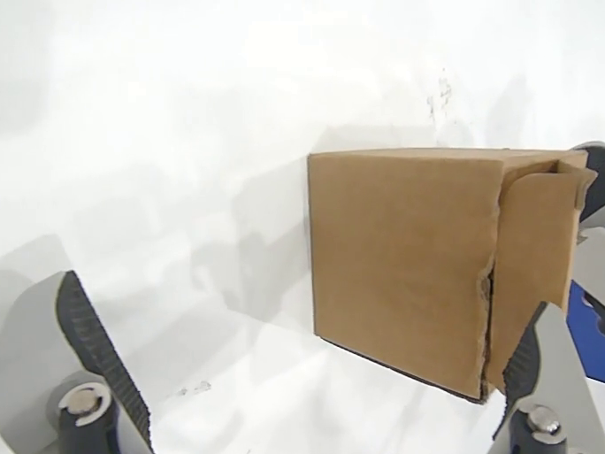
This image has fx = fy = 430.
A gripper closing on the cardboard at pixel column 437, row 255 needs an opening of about 0.097 m.
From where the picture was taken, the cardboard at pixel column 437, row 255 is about 0.142 m away.
